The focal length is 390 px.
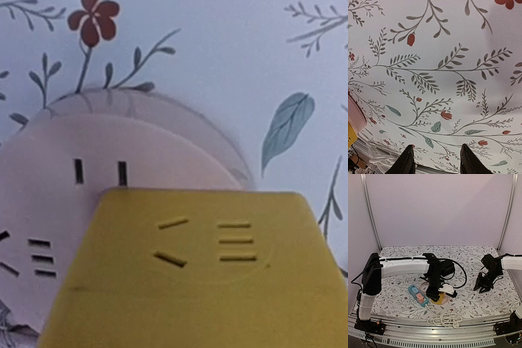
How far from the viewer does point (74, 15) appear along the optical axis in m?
0.117

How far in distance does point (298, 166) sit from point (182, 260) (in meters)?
0.072

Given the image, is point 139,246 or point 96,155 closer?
point 139,246

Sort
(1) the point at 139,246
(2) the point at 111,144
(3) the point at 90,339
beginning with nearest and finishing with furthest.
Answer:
(3) the point at 90,339 → (1) the point at 139,246 → (2) the point at 111,144

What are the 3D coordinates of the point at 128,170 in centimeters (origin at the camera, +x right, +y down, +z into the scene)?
(-1.2, -0.1, 10.7)

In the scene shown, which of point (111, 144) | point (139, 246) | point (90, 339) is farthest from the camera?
point (111, 144)

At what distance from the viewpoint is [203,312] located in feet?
0.211

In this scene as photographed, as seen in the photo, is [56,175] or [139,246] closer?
[139,246]

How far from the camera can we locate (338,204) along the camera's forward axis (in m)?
0.138

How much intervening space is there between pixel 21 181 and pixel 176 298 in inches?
2.62

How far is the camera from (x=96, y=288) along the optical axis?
0.228 feet

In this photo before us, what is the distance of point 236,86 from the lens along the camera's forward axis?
0.403 feet

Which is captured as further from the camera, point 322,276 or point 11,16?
point 11,16

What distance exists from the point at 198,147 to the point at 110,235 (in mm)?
36

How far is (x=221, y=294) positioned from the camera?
68 mm

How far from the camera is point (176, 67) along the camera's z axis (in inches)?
4.81

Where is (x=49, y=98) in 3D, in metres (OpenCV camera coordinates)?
(-0.043, -0.026, 0.130)

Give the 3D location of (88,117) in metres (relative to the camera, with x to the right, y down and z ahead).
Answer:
(-0.023, -0.015, 0.103)

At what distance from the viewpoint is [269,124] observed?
12.8 centimetres

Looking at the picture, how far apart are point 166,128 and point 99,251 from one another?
4.0 centimetres

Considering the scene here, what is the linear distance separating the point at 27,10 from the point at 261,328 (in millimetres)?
117

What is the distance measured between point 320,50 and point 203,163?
54 millimetres

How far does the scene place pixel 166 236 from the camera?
0.086 m
